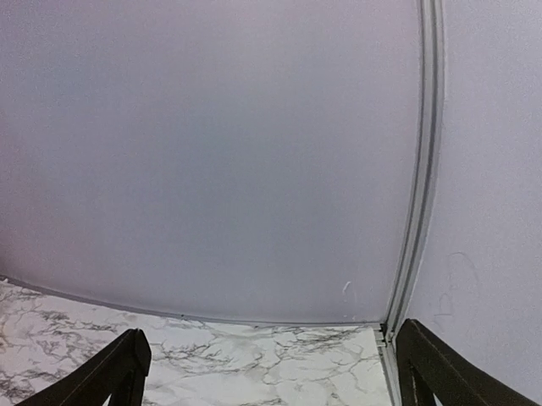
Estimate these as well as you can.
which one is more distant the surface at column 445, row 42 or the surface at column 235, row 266 the surface at column 235, row 266
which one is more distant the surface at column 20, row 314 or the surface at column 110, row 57 the surface at column 20, row 314
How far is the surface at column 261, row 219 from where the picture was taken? 49.9cm
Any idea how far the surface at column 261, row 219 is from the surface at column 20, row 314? 66.0cm
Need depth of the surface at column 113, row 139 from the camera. 48.0cm
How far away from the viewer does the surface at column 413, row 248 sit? 46.8cm
